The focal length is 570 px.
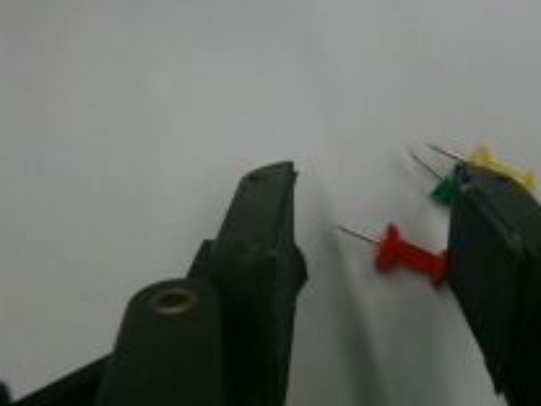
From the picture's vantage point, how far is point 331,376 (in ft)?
0.351

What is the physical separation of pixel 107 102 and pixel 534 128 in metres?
0.097

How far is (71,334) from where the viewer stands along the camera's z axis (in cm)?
11.5

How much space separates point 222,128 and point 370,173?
35 millimetres

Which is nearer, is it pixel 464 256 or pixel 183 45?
pixel 464 256

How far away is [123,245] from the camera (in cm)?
12.0

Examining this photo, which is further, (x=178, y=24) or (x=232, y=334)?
(x=178, y=24)

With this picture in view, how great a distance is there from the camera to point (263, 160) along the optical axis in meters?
0.124

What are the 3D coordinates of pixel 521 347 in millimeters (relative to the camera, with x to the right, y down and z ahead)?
(32, 18, 69)

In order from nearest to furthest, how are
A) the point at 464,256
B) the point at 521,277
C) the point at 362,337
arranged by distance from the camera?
the point at 521,277, the point at 464,256, the point at 362,337

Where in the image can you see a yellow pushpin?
[498, 167]

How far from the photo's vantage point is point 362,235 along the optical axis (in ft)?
0.381

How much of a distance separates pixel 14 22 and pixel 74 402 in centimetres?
11.2

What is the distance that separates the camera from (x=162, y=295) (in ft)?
0.226

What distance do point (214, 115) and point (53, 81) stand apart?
0.040m

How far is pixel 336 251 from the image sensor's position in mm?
115

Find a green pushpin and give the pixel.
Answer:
(443, 186)

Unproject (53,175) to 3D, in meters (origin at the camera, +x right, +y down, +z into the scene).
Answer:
(-0.047, -0.006, 0.128)

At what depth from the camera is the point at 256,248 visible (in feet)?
0.234

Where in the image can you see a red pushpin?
(407, 253)
